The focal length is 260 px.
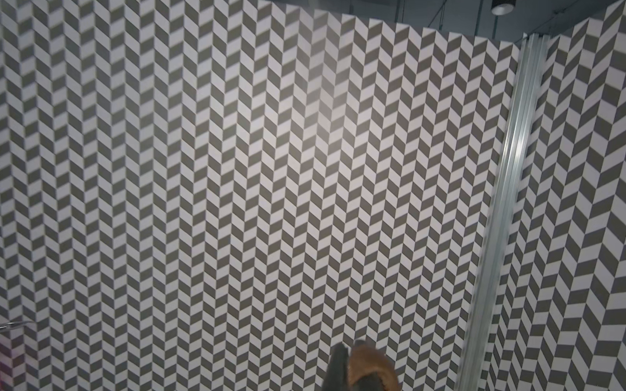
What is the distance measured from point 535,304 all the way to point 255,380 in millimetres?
550

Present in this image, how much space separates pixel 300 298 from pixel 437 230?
0.998ft

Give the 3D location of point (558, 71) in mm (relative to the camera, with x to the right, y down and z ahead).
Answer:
(414, -196, 422)

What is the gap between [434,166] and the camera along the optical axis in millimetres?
492

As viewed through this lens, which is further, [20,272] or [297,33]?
[20,272]

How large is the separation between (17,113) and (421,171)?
749 mm

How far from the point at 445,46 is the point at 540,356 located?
0.51 metres

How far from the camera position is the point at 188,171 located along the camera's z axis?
0.51 metres

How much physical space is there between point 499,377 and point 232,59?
29.10 inches

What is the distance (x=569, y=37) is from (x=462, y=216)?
0.32 m

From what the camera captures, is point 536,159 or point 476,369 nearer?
point 536,159

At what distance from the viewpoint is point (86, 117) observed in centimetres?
51.2

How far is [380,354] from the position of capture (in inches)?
2.95

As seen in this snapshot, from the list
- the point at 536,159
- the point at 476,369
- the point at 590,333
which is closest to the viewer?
the point at 590,333

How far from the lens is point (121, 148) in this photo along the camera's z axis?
514 mm

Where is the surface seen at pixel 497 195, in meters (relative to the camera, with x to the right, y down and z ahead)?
(0.359, 0.001, 0.486)

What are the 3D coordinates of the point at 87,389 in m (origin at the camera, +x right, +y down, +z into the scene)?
(-0.474, 0.382, 0.567)

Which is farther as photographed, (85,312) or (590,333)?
(85,312)

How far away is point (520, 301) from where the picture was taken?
43.7 cm

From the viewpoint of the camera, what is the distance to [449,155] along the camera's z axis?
0.49 metres

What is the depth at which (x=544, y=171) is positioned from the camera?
0.42m

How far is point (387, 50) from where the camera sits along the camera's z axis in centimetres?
47.2

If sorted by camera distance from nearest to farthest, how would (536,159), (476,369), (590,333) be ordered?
1. (590,333)
2. (536,159)
3. (476,369)
